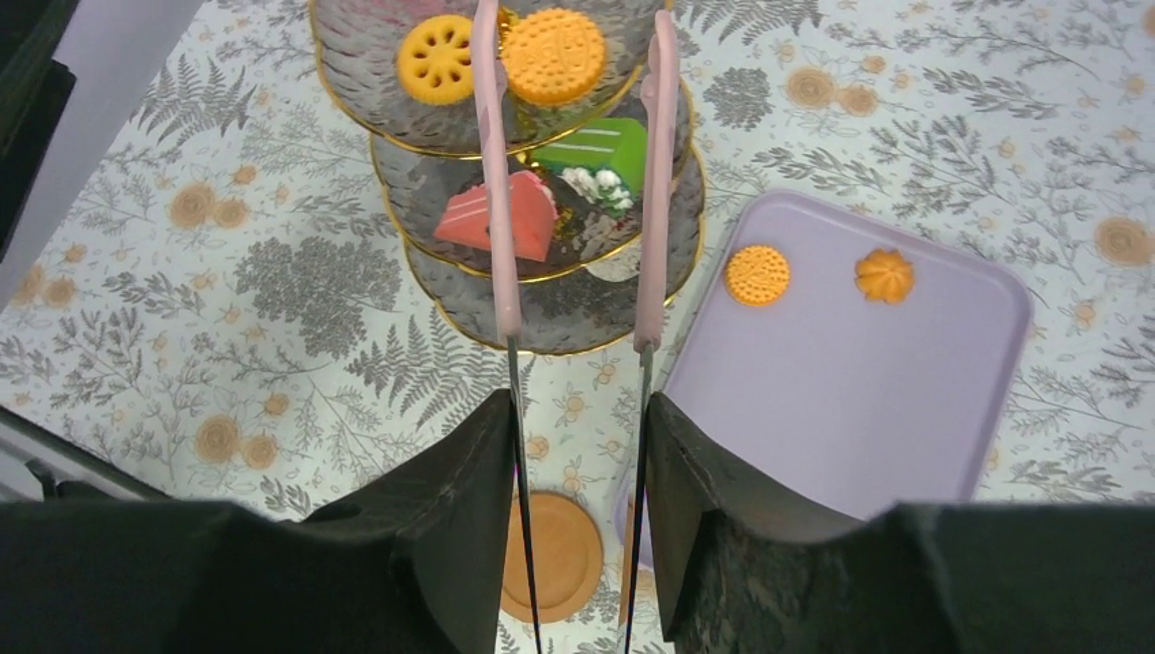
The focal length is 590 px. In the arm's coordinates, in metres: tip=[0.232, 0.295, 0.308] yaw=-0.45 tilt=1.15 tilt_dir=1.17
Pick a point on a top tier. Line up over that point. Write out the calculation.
Top tier: at (362, 27)
Where the gripper would land: (632, 465)
Gap right in the image: about -0.106 m
Gap up in the image: about 0.182 m
Image right, in the arm's axes = (cos(yaw), sin(yaw)) = (cos(-0.45), sin(-0.45)) = (0.900, -0.435)
Image up, in the arm's axes = (-sin(yaw), cos(yaw)) = (0.435, 0.900)
Move = gap right * image right + gap up * image up = -0.106 * (0.900, -0.435) + 0.182 * (0.435, 0.900) = (-0.016, 0.210) m
New position = tip + move = (0.232, 0.295) + (-0.016, 0.210) = (0.216, 0.505) m
Length of the move = sqrt((-0.016)^2 + 0.210^2) = 0.211 m
Lined up before the move (within 0.02 m)? 0.211 >= 0.02, so no
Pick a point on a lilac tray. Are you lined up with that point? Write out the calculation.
Lilac tray: at (843, 387)
Where the gripper would land: (632, 465)
Gap right in the image: about 0.157 m
Gap up in the image: about 0.054 m
Image right, in the arm's axes = (cos(yaw), sin(yaw)) = (cos(-0.45), sin(-0.45)) = (0.900, -0.435)
Image up, in the arm's axes = (-sin(yaw), cos(yaw)) = (0.435, 0.900)
Move = gap right * image right + gap up * image up = 0.157 * (0.900, -0.435) + 0.054 * (0.435, 0.900) = (0.165, -0.020) m
New position = tip + move = (0.232, 0.295) + (0.165, -0.020) = (0.397, 0.275) m
Length of the move = sqrt(0.165^2 + (-0.020)^2) = 0.166 m
Lined up (within 0.02 m)? 0.166 >= 0.02, so no
